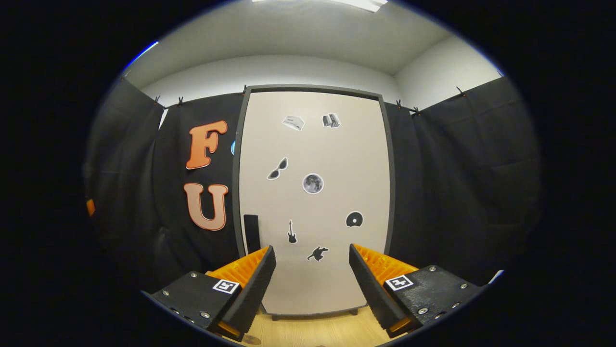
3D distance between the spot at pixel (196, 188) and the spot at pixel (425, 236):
172.3 cm
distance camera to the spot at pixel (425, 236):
89.2 cm
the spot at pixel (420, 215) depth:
97.3 cm
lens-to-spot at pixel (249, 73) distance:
122.5 cm
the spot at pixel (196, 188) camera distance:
76.7 cm
